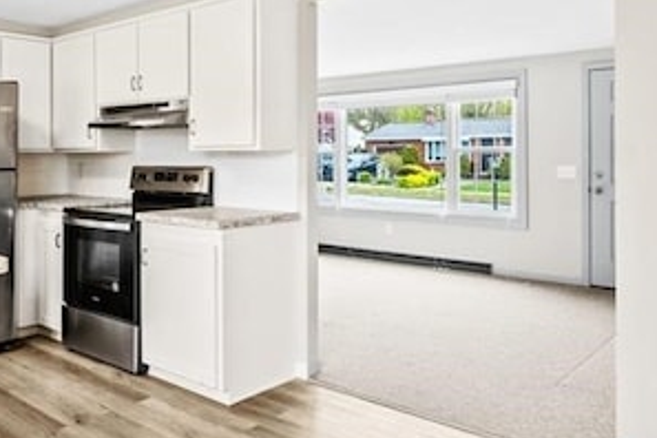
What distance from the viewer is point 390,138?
8119 mm

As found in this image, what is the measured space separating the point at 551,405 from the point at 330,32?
10.3 feet

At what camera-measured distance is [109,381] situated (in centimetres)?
355

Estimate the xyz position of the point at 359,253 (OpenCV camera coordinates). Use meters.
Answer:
(0.32, 0.40, 8.22)

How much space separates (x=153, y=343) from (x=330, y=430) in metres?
1.11

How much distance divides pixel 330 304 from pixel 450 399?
2.12 metres

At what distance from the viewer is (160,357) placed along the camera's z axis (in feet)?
11.7

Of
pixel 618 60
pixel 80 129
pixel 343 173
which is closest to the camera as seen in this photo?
pixel 618 60

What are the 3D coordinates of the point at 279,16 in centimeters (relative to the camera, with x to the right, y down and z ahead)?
(-28, -112, 346)

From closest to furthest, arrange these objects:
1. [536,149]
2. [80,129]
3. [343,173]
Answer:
[80,129]
[536,149]
[343,173]

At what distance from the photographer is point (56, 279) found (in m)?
4.13

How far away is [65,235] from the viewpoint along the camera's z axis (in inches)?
158

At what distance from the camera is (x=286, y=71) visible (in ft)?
11.6

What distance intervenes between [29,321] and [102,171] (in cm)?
125

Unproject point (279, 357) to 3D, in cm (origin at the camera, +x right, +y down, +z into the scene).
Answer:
(-30, 76, 368)

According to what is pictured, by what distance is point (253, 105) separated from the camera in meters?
3.37

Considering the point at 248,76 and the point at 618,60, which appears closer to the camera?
the point at 618,60

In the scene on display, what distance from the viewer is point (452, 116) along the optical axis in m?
7.58

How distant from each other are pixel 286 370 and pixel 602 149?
4.30 metres

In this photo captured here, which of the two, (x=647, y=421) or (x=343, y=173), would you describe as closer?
(x=647, y=421)

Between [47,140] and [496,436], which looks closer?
[496,436]

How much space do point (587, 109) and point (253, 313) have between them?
455cm

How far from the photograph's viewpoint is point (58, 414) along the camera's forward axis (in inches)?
121
